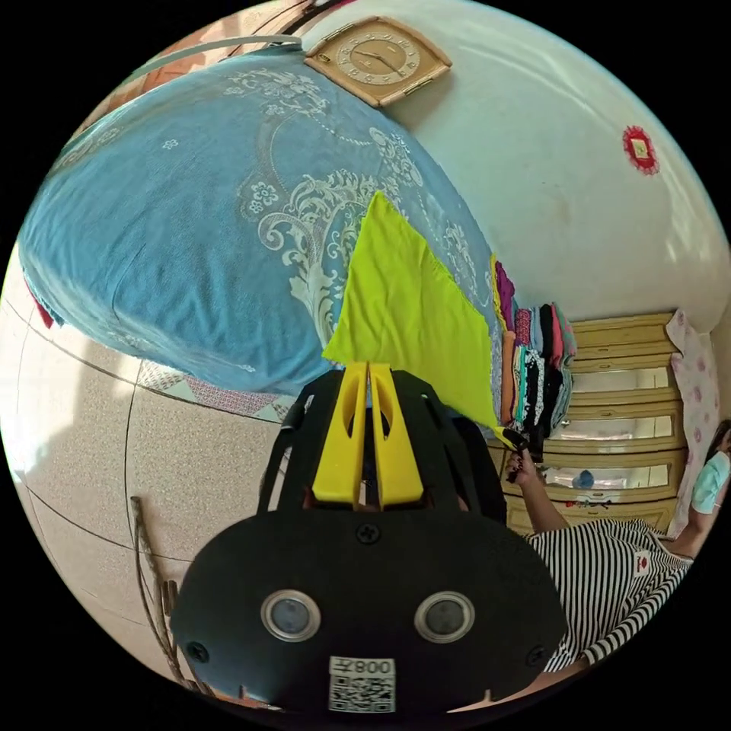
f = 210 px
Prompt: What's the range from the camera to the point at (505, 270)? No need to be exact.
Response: 189 cm.

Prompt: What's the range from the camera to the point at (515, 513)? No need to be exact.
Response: 206 cm.

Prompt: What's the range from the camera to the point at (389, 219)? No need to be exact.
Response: 56 cm.

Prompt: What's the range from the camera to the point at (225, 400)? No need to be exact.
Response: 104 cm.

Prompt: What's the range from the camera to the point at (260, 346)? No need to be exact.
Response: 36 cm.

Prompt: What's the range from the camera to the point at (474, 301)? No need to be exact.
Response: 116 cm.

